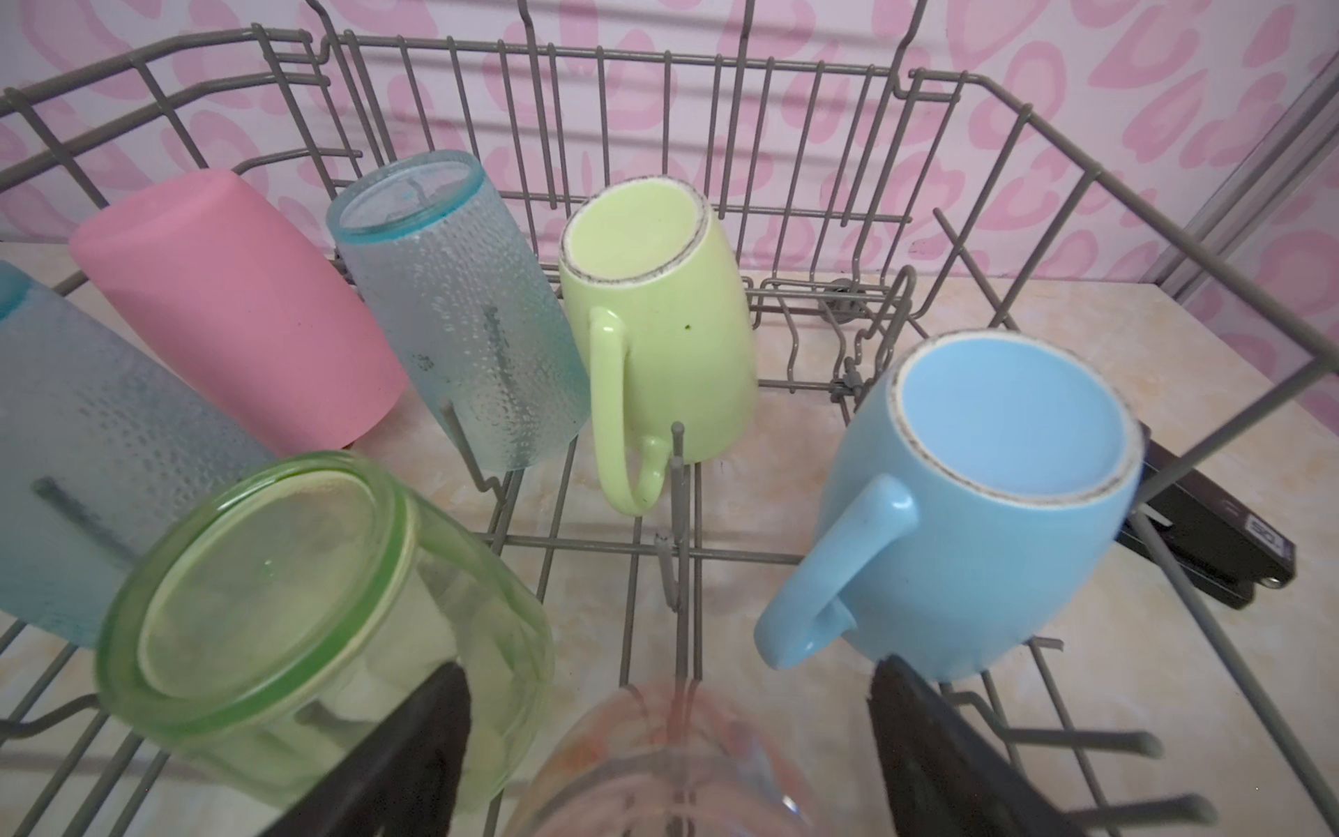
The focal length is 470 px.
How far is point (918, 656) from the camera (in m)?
0.157
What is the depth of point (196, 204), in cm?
16.9
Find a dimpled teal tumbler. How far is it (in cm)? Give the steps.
Location: (449, 304)
Endpoints: (394, 351), (541, 268)
Size in the image = sqrt((541 - 394)^2 + (351 - 268)^2) = 169 px
True size ≈ 6.6 cm
Depth = focal length * true size / size in the image = 470 * 6.6 / 169 = 18.4 cm
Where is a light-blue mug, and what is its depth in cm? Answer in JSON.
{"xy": [1014, 464], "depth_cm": 11.4}
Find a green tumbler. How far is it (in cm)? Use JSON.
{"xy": [275, 580], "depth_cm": 10.8}
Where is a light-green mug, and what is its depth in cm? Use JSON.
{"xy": [651, 289], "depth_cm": 16.0}
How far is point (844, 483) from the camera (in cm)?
15.1
